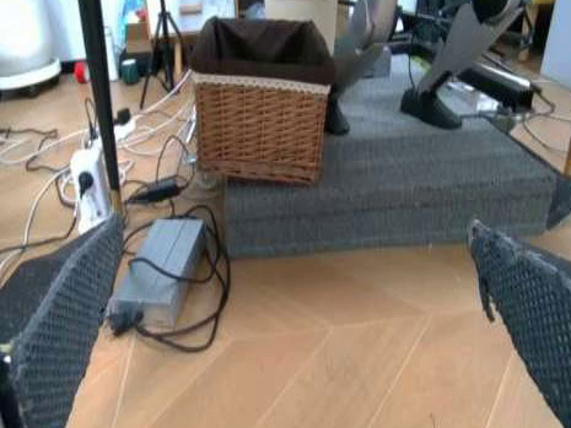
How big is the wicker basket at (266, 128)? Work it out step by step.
True size ~ 27.5 cm
Edge pixels: (200, 123), (322, 134)
Size in the image = sqrt((322 - 200)**2 + (134 - 123)**2) = 122 px
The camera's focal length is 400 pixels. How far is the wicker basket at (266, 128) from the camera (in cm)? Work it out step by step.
Depth = focal length * true size / size in the image = 400 * 27.5 / 122 = 90.2 cm
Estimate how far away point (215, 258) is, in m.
0.948
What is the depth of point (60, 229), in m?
1.105
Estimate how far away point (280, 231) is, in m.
0.918
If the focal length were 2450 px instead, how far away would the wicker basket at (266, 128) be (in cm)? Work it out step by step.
Depth = focal length * true size / size in the image = 2450 * 27.5 / 122 = 552.3 cm
